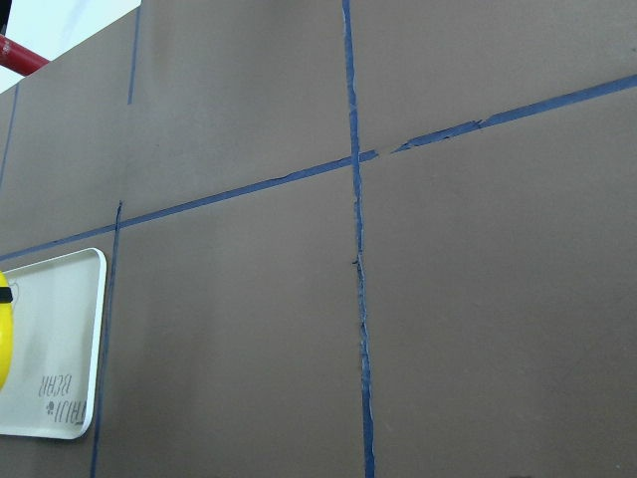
how much further back is the point at <152, 214> compared to the point at <332, 432>
[inches] Round it. Answer: 8
